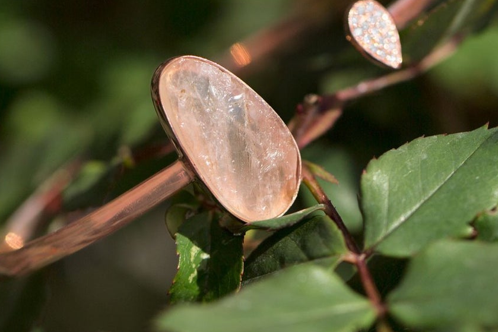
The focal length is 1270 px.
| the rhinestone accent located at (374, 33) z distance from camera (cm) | 16 |
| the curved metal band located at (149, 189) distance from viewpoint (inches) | 6 |
